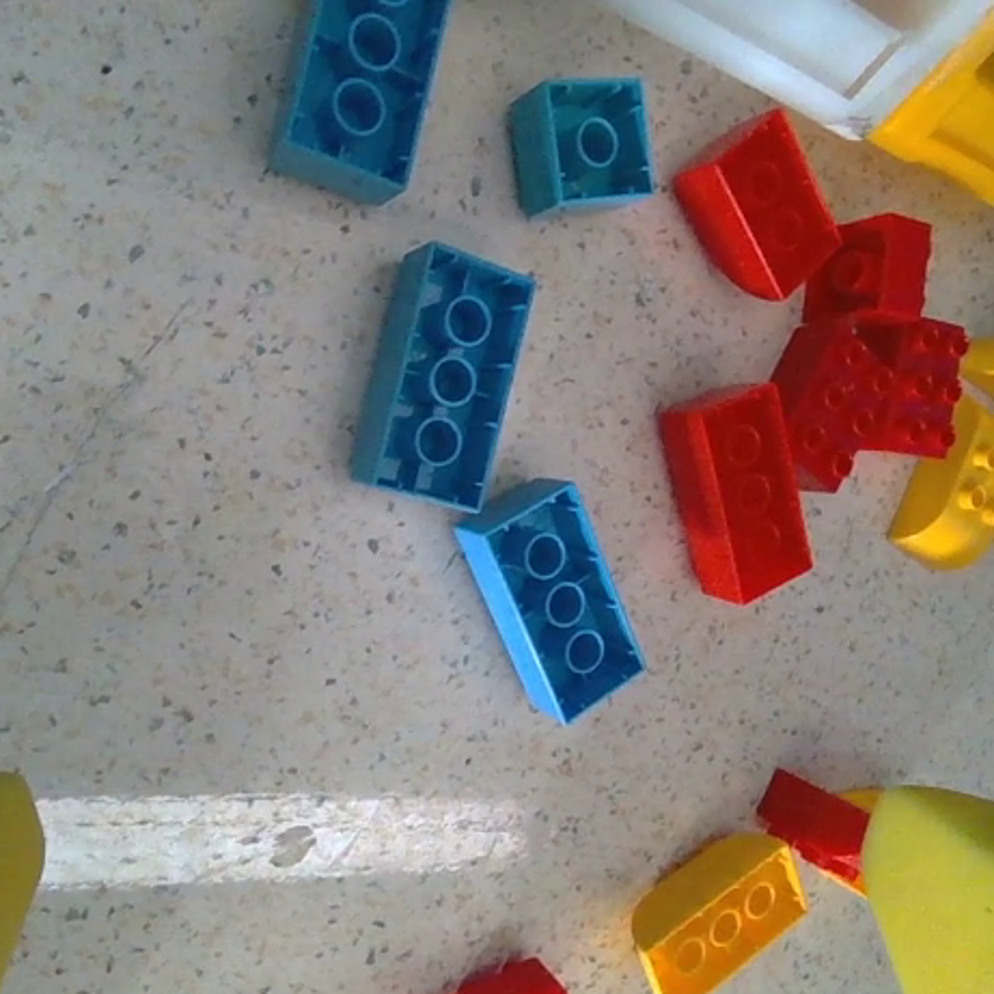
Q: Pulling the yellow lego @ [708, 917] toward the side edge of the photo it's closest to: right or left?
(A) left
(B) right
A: B
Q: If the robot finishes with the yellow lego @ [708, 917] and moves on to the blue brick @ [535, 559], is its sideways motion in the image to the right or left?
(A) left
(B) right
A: A
